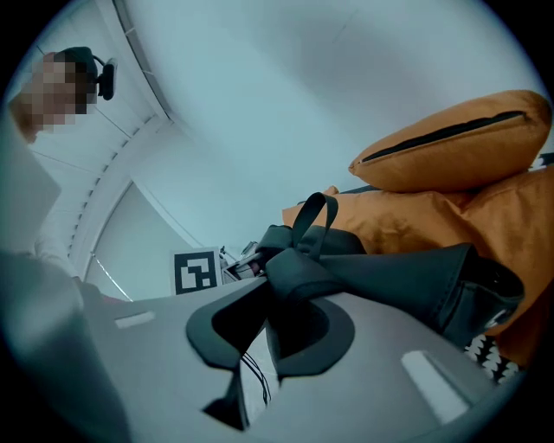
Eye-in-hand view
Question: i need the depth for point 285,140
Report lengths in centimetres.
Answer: 54.1 cm

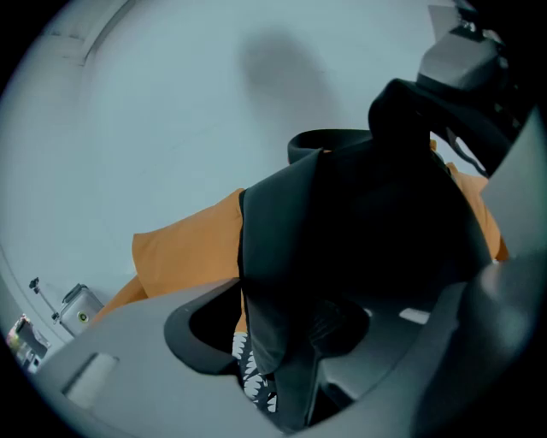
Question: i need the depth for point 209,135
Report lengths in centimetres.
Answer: 34.7 cm

